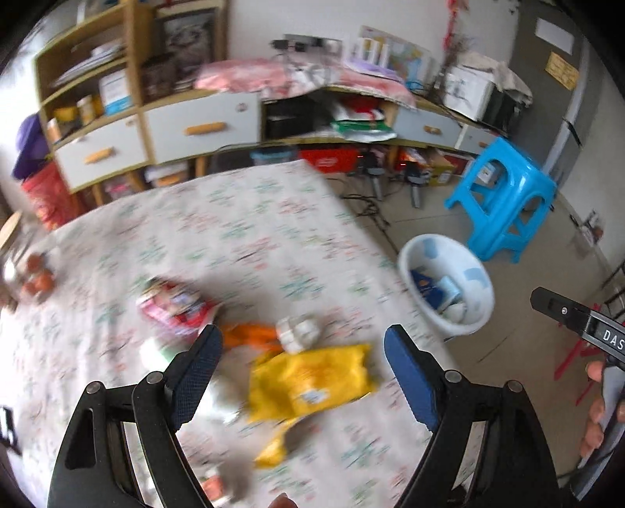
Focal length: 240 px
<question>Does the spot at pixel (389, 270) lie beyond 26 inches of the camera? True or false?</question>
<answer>false</answer>
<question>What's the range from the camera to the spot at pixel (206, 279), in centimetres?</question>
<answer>26.8</answer>
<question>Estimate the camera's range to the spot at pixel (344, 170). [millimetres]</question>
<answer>940</answer>
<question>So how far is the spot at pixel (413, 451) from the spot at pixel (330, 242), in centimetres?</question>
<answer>27.8</answer>
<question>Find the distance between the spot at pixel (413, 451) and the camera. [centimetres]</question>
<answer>16.9</answer>
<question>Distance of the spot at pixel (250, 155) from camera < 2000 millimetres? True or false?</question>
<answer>true</answer>
